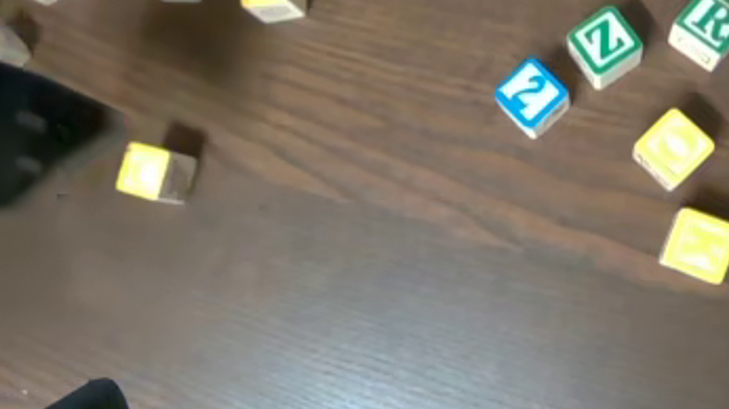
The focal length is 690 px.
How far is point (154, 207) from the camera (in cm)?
44.1
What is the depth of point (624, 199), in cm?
38.0
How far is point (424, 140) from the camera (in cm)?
40.9
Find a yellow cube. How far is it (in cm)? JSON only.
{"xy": [702, 239], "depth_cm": 34.0}
